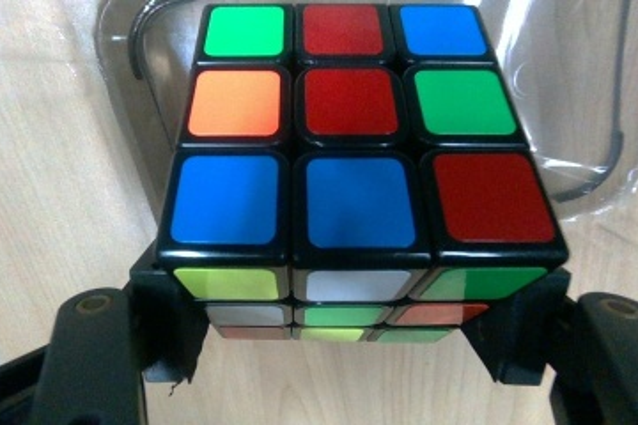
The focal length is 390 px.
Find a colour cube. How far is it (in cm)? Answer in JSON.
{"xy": [413, 213], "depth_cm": 6.0}
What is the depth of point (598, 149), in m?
0.15
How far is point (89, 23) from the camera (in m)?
0.13
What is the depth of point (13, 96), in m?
0.13
